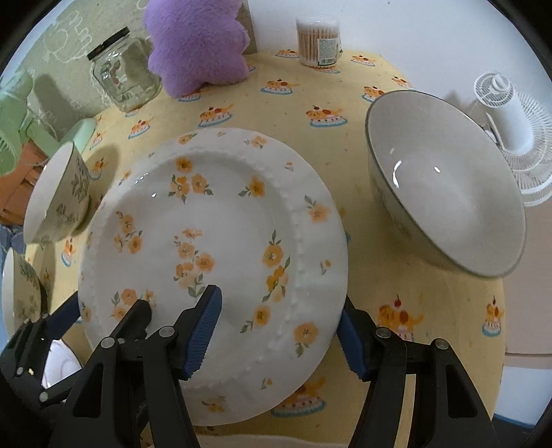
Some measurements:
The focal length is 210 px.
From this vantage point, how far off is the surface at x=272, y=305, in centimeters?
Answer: 11.2
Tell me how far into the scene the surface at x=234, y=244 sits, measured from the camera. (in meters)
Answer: 0.136
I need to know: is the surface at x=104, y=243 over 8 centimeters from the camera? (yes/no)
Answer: yes
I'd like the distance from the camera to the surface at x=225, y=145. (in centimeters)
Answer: 13.6
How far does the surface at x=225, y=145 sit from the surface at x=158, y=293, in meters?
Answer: 0.115
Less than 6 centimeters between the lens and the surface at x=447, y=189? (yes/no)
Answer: no
